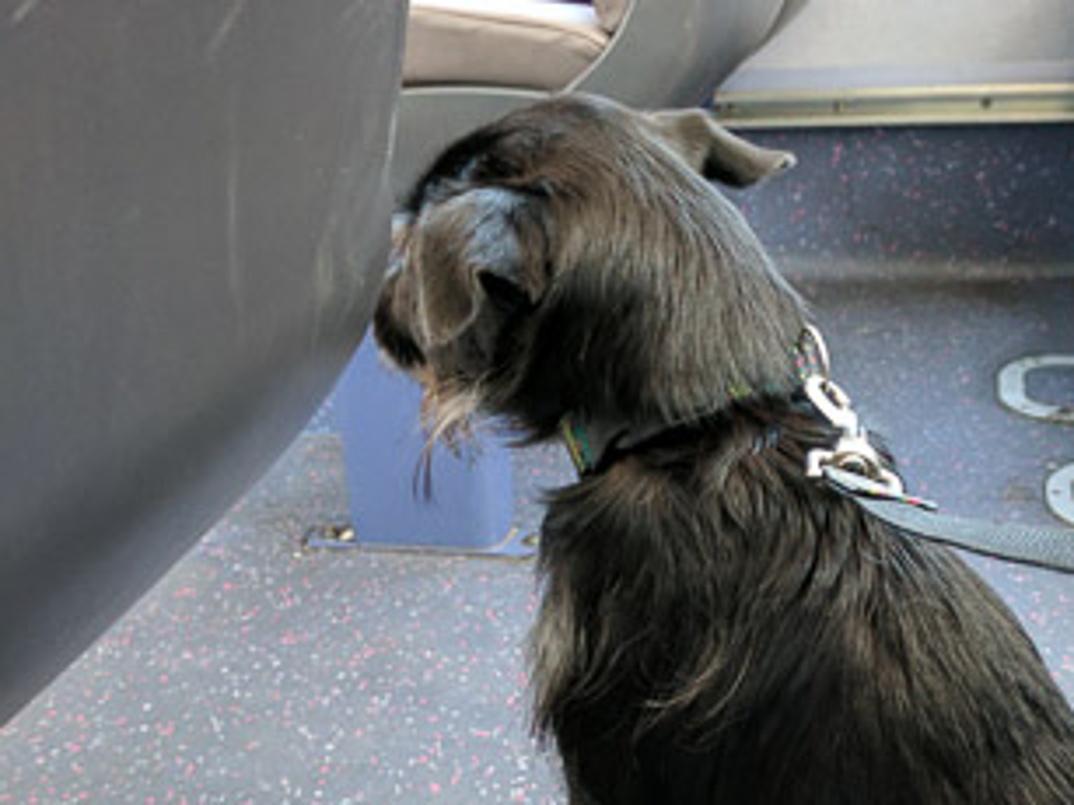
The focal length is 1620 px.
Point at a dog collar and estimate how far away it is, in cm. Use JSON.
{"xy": [631, 439], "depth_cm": 67.4}
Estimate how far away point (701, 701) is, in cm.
64.4
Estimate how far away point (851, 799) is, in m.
0.61
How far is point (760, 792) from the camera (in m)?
0.63
